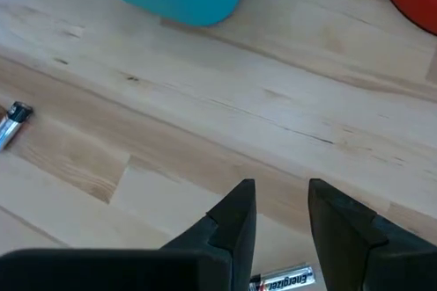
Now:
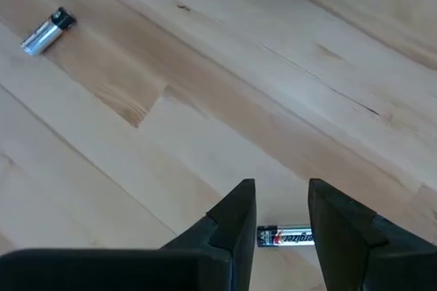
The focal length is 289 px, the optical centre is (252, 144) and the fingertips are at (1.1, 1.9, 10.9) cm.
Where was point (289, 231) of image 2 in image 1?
[272, 279]
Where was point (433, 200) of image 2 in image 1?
[407, 217]
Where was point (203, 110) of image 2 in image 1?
[169, 173]
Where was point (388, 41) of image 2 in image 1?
[327, 72]
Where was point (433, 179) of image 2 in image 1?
[401, 196]
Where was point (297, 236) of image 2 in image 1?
[280, 282]
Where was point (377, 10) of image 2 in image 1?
[310, 45]
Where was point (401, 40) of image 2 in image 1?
[338, 70]
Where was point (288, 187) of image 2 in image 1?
[264, 233]
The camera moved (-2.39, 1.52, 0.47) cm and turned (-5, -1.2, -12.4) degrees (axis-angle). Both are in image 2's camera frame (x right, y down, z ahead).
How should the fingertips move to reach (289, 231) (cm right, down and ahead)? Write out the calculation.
Same point in image 1: (272, 279)
Lens distortion: small
Without the rotation = (272, 279) rotated by (5, 1.2, 12.4) degrees = (251, 251)
Disparity in x = 251 - 289 = -38 px
Pixels from centre = 251 - 252 = -1 px
Depth = (focal length × move right - pixels from centre × move ahead) / disparity = (289 × (-2.39) - (-1) × 0.47) / (-38) = (-690.71 - (-0.47)) / (-38) = -690.24 / (-38) = 18.2 cm
Right of the camera = (x - centre x) × depth / focal length = (289 - 252) × 18.2 / 289 = 2.3 cm
Down from the camera = (y - centre y) × depth / focal length = (231 - 144) × 18.2 / 289 = 5.5 cm
Offset = (right, down, depth) - fingertips = (2.3, 5.5, 18.2) - (1.1, 1.9, 10.9) = (1.2, 3.6, 7.3) cm
Would closing now pinch that exact spot? no
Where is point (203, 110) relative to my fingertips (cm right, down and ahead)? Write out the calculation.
Same point in image 1: (169, 173)
Lens distortion: small
Without the rotation = (169, 173) rotated by (5, 1.2, 12.4) degrees = (174, 130)
Disparity in x = 174 - 203 = -29 px
Pixels from centre = 174 - 252 = -78 px
Depth = (focal length × move right - pixels from centre × move ahead) / disparity = (289 × (-2.39) - (-78) × 0.47) / (-29) = (-690.71 - (-36.66)) / (-29) = -654.05 / (-29) = 22.6 cm
Right of the camera = (x - centre x) × depth / focal length = (203 - 252) × 22.6 / 289 = -3.8 cm
Down from the camera = (y - centre y) × depth / focal length = (110 - 144) × 22.6 / 289 = -2.7 cm
Offset = (right, down, depth) - fingertips = (-3.8, -2.7, 22.6) - (1.1, 1.9, 10.9) = (-4.9, -4.6, 11.7) cm
Would closing now pinch that exact spot? no
